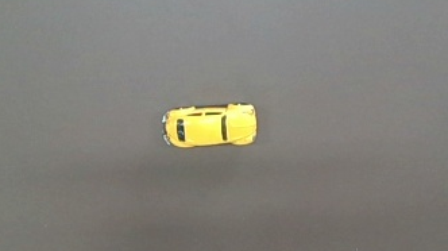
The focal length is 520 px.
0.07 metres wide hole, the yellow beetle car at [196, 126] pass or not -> yes
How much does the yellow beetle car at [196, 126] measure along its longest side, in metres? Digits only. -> 0.108
